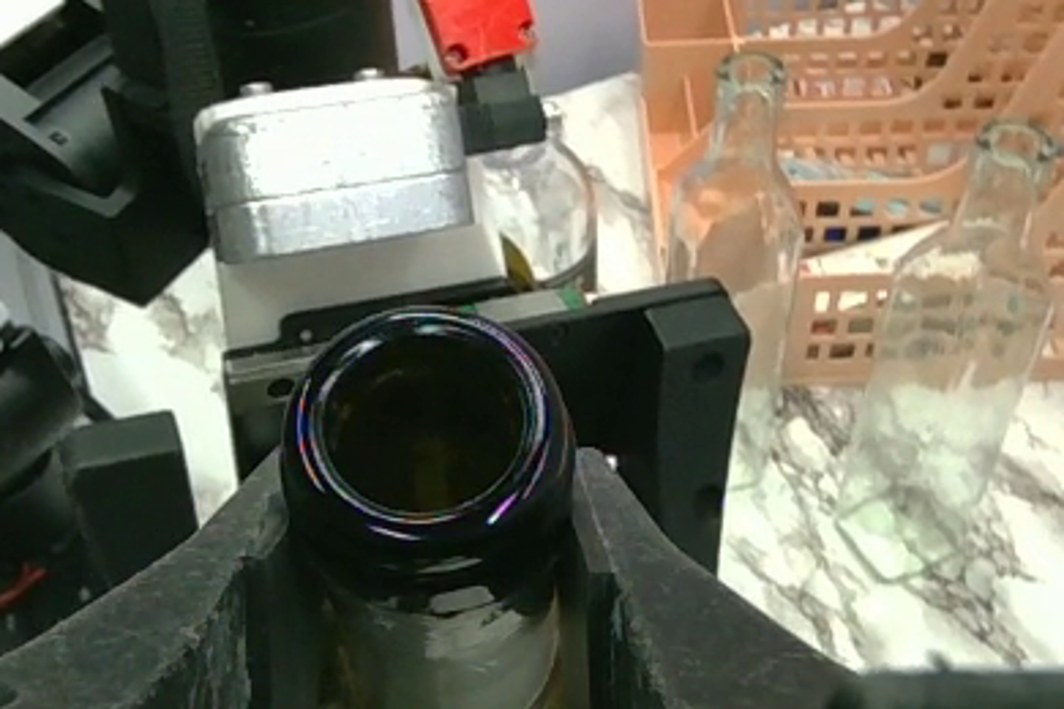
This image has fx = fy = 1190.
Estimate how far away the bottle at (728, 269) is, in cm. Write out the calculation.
Real size ≈ 5.8 cm
Opposite edges: (667, 265), (795, 275)
Size in the image = sqrt((795 - 667)^2 + (275 - 265)^2) = 128 px
Distance from the camera = focal length * real size / size in the image = 1190 * 5.8 / 128 = 53.9 cm
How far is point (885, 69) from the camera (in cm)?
83.3
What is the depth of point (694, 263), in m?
0.545
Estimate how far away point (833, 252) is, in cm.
72.7
